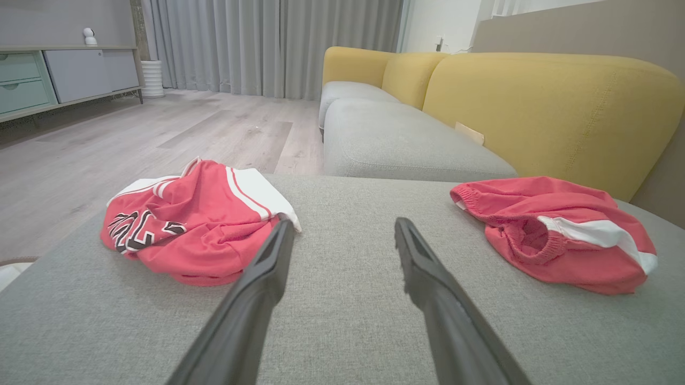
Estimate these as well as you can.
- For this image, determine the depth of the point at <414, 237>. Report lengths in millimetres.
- 94 millimetres
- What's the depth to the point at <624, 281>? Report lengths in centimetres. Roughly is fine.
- 26 centimetres
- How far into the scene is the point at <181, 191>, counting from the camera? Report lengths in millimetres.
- 291 millimetres
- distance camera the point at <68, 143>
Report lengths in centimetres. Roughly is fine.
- 148 centimetres
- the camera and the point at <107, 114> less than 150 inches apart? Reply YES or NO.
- YES
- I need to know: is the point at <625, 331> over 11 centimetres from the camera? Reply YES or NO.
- YES
